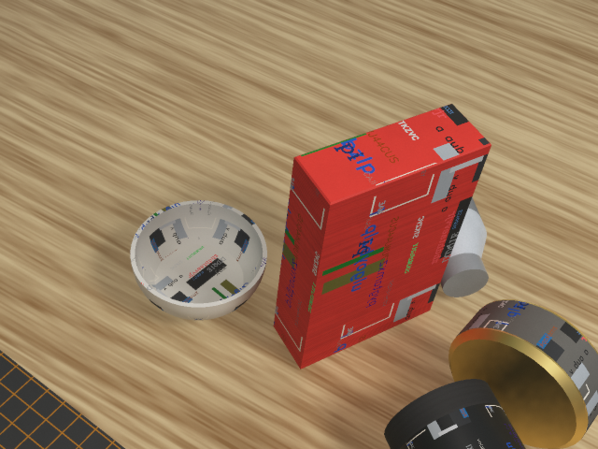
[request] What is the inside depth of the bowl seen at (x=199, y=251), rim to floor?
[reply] 3 centimeters.
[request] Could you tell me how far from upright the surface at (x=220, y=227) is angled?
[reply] 24°.
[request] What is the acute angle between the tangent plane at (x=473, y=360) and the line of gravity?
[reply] 0°.
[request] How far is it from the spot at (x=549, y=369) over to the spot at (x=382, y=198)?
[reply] 12 centimeters.
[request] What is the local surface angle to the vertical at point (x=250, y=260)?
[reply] 29°.
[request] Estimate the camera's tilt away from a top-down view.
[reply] 41°.
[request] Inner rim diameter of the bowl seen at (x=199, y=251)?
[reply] 8 centimeters.
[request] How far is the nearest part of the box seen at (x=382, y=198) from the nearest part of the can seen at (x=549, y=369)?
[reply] 3 centimeters.
